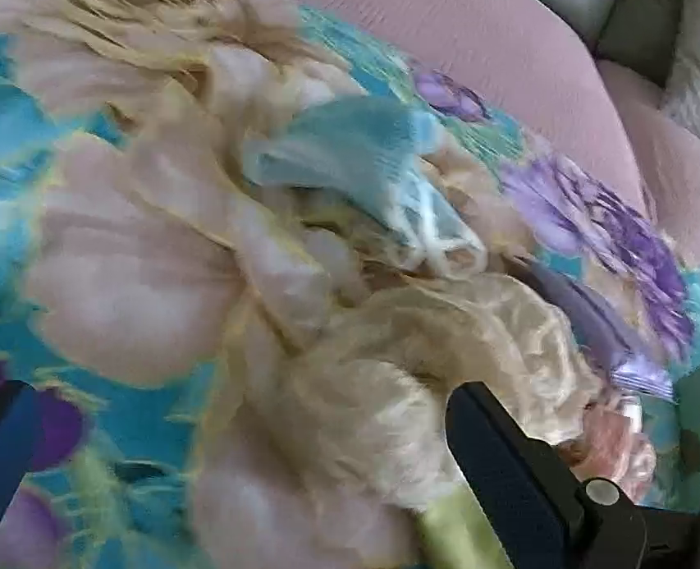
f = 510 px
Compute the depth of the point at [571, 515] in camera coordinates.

2.9 inches from the camera.

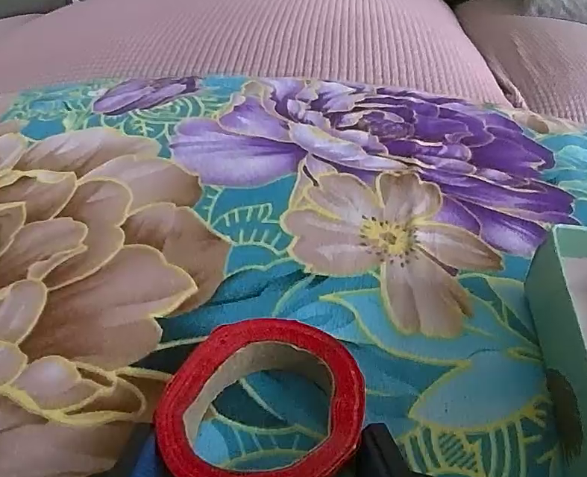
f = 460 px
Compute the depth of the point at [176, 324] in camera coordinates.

5.7 inches from the camera.

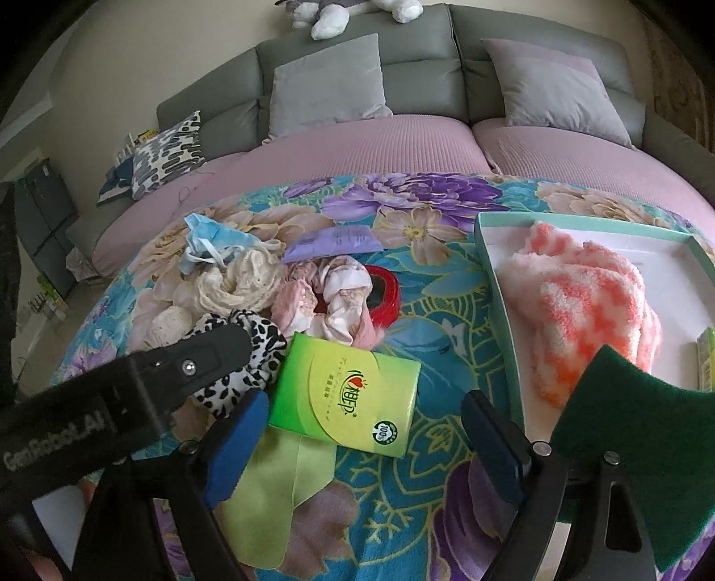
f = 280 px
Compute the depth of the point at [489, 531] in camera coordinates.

3.4 inches from the camera.

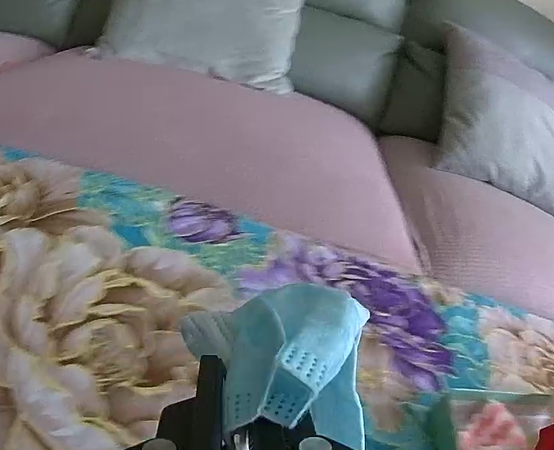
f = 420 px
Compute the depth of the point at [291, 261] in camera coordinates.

15.2 inches from the camera.

